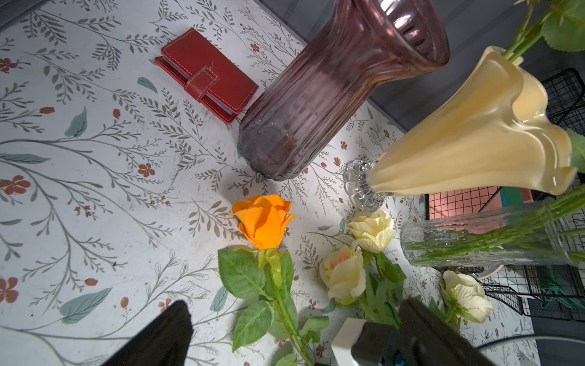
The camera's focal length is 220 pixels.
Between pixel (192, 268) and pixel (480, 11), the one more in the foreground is pixel (192, 268).
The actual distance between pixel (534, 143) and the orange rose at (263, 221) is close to 242 millimetres.
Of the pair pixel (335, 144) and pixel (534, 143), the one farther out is pixel (335, 144).
